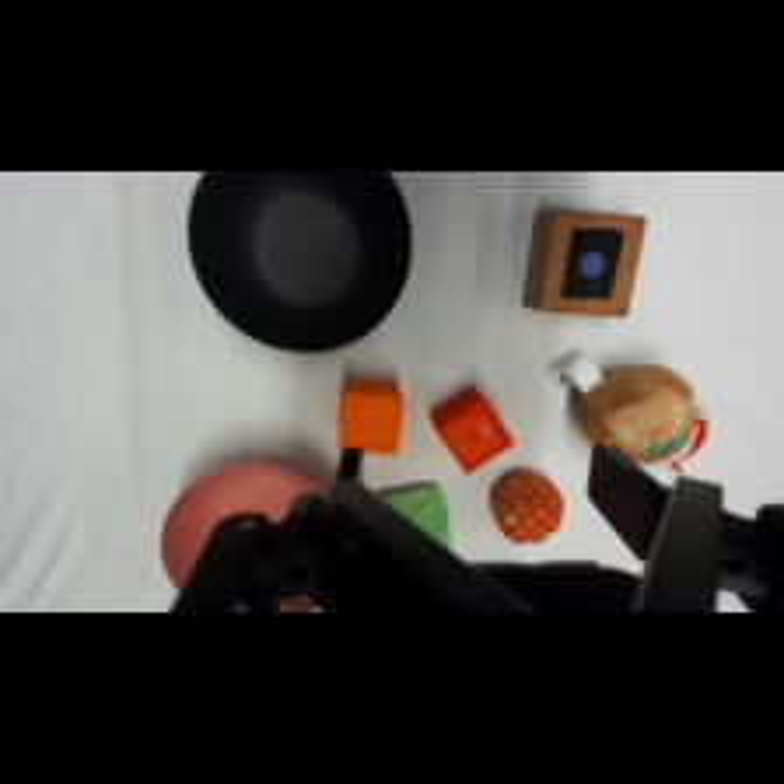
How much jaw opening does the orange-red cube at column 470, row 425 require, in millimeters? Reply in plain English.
Something like 50 mm.
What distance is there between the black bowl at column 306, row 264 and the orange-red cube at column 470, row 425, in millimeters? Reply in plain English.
Close to 216 mm.
